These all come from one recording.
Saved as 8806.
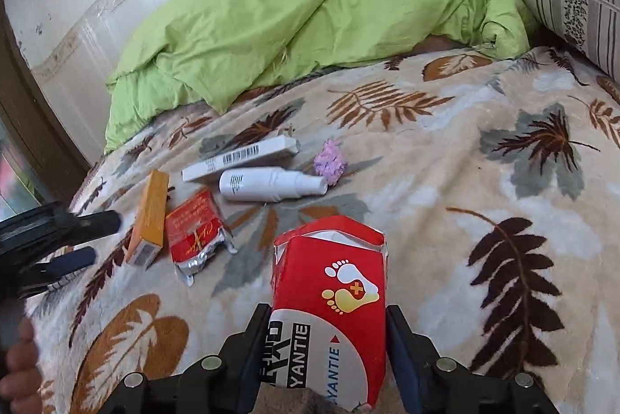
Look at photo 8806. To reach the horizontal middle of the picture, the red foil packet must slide right.
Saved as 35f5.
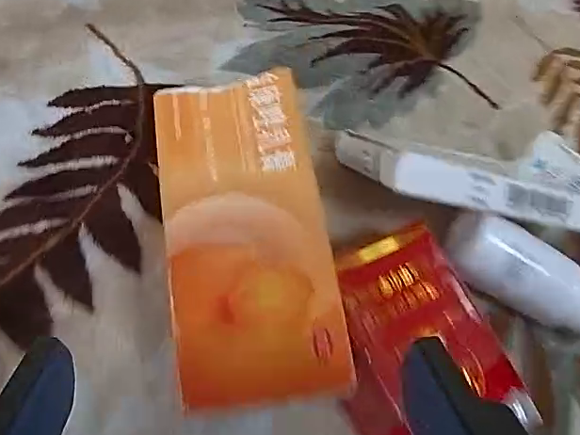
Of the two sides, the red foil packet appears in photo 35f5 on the right.
